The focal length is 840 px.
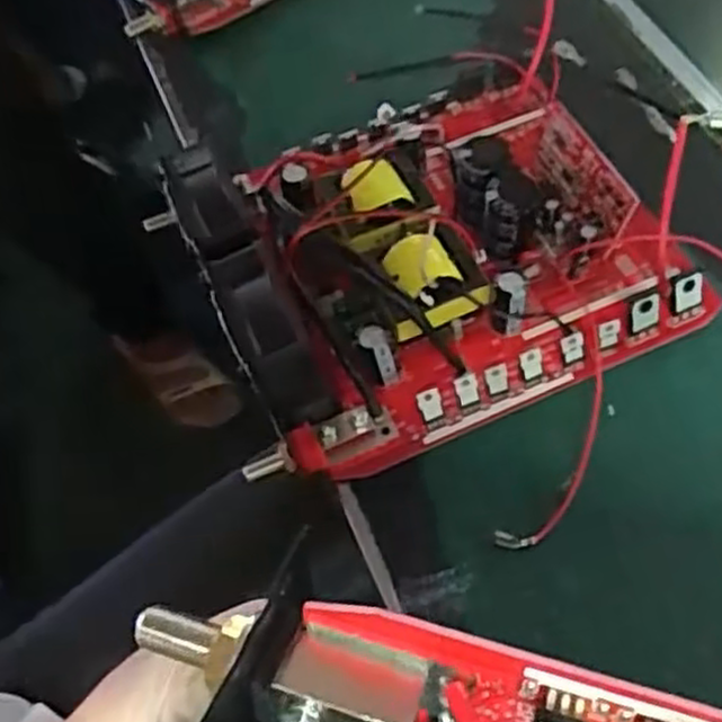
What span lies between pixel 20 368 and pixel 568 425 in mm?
1061

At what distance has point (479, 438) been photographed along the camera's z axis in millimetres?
389

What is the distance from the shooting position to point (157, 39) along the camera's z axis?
0.487 m

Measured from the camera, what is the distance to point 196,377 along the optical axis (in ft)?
3.843

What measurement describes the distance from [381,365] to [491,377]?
0.157 feet

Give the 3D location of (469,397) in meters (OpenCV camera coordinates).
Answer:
(0.047, 0.016, 0.357)

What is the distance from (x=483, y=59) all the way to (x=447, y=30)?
0.141 ft

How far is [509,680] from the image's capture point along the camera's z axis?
0.149 m

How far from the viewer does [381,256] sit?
370 mm

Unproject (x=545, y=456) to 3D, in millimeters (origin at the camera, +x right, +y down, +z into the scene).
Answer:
(86, 44, 381)

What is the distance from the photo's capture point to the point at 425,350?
0.380 meters

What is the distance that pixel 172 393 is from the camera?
1.169 metres

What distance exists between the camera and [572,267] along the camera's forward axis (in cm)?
38.8

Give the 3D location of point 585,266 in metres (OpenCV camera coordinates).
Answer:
(0.106, -0.044, 0.387)

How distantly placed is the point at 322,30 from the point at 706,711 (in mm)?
435

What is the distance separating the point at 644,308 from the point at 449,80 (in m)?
0.171

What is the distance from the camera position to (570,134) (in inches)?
15.37
